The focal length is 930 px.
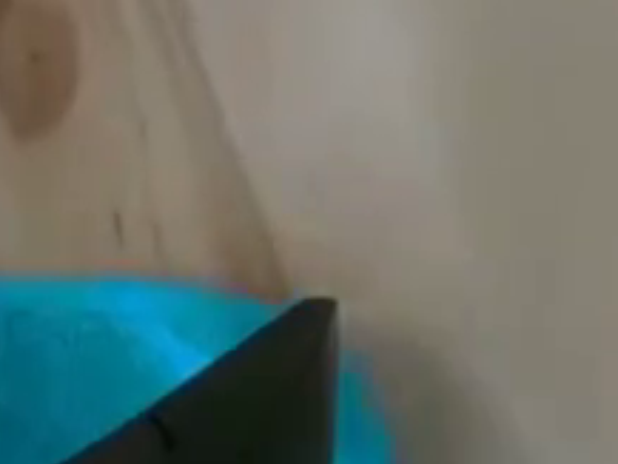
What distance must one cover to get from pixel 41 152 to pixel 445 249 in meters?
0.076

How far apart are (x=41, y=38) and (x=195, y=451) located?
12.7 centimetres

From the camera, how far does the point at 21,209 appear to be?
0.175 metres

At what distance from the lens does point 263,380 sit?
0.084 meters

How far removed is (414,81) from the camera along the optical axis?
166 mm

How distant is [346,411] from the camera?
0.504 feet

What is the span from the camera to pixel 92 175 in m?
0.174

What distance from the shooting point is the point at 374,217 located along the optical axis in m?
0.164

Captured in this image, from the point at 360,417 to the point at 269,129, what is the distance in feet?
0.176

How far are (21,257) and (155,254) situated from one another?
0.025 m

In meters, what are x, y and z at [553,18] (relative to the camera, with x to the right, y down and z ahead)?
(0.045, -0.039, 0.163)

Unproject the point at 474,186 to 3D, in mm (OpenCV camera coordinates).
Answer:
(30, -8, 162)

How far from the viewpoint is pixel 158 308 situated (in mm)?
163

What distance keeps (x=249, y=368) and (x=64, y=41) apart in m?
0.111

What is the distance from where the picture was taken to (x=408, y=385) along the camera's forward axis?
16.0 centimetres

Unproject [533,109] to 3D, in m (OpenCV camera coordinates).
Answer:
(0.041, -0.022, 0.162)

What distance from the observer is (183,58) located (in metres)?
0.174
